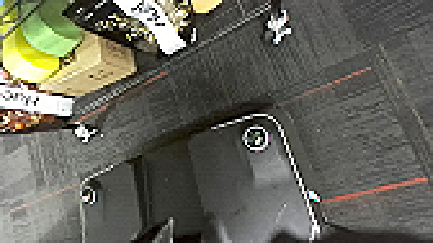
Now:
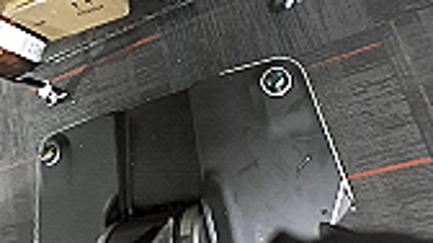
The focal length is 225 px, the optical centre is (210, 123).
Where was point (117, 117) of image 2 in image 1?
[135, 165]
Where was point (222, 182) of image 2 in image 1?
[219, 222]
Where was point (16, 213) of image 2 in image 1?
[71, 228]
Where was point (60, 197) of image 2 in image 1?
[100, 230]
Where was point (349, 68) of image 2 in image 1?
[341, 94]
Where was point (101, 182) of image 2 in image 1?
[129, 219]
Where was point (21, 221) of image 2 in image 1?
[76, 235]
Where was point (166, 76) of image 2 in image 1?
[176, 109]
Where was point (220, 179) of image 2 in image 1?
[217, 220]
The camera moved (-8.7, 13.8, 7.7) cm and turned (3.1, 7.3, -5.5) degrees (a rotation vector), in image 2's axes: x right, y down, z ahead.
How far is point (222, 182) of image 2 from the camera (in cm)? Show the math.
Match in image 1: (219, 222)
Lens distortion: small
Without the rotation = (219, 222) rotated by (-3.1, -7.3, 5.5) degrees = (180, 237)
Shift in y = 237 − 182 = 55 px
Pixels from centre = 237 − 123 = 114 px
Depth = (focal length × move down − pixels from centre × move ahead) ÷ shift = (225 × 13.8 − 114 × 7.7) ÷ 55 = (3105 − 877.8) ÷ 55 = 2227.2 ÷ 55 = 40.5 cm
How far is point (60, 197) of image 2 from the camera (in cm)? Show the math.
Match in image 1: (100, 230)
Lens distortion: small
Without the rotation = (100, 230) rotated by (-3.1, -7.3, 5.5) degrees = (46, 241)
Shift in y = 241 − 197 = 44 px
Pixels from centre = 241 − 123 = 118 px
Depth = (focal length × move down − pixels from centre × move ahead) ÷ shift = (225 × 13.8 − 118 × 7.7) ÷ 44 = (3105 − 908.6) ÷ 44 = 2196.4 ÷ 44 = 49.9 cm
